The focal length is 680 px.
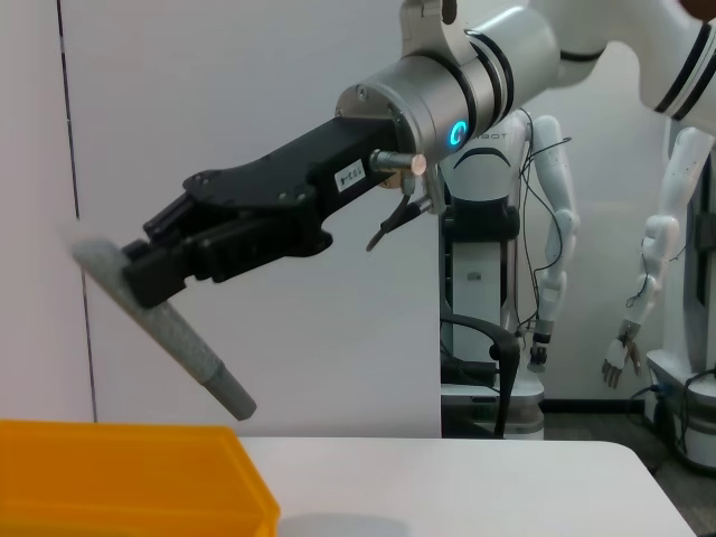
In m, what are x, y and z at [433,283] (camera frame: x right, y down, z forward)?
(0.092, 0.014, 0.754)

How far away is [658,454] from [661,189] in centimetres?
94.8

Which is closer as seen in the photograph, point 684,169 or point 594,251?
point 684,169

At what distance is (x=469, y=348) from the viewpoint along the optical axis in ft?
8.315

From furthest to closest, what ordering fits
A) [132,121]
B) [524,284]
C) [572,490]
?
[524,284], [132,121], [572,490]

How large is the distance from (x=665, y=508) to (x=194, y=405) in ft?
1.621

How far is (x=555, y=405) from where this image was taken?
281.9 cm

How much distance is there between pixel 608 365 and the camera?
7.919 feet

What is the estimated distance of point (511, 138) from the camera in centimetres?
220.4

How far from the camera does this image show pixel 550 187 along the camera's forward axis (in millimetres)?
2224

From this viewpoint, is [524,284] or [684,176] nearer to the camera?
[684,176]

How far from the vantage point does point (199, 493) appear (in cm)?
48.4

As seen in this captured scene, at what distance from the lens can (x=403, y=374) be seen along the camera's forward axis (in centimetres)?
77.1

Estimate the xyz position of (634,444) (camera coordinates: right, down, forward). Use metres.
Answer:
(1.055, 0.644, 2.552)

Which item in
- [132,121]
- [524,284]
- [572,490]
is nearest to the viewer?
[572,490]

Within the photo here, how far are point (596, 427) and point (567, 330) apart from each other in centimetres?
39.5

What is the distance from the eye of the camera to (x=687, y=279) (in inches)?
98.19

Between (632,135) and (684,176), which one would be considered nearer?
(684,176)

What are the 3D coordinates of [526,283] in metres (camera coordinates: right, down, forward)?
(0.660, 0.046, 2.559)

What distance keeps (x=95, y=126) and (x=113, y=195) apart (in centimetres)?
7.5

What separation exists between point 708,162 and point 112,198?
7.596 ft

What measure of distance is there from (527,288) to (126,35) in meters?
2.065

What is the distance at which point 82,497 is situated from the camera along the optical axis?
0.497m
